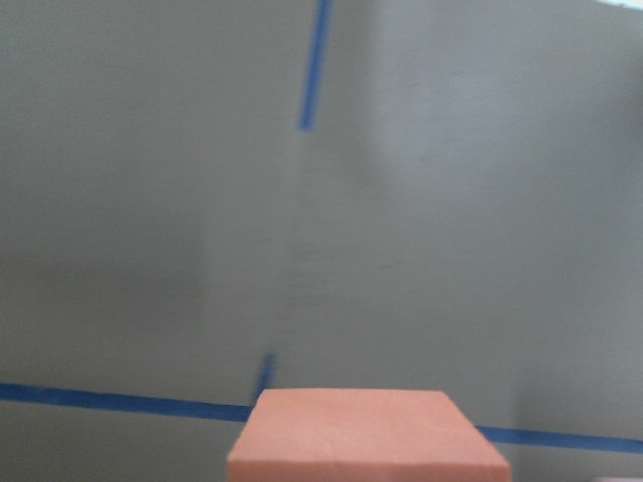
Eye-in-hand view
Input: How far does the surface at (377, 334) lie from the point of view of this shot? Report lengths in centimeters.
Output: 31.4 cm
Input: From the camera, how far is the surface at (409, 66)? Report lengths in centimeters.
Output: 35.8 cm
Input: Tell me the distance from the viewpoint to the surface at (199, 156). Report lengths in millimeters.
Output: 317 mm
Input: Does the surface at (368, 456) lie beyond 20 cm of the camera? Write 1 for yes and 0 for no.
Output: 0
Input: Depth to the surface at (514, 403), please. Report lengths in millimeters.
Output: 320 mm
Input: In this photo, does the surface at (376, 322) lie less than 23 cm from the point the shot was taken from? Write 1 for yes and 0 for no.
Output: 0
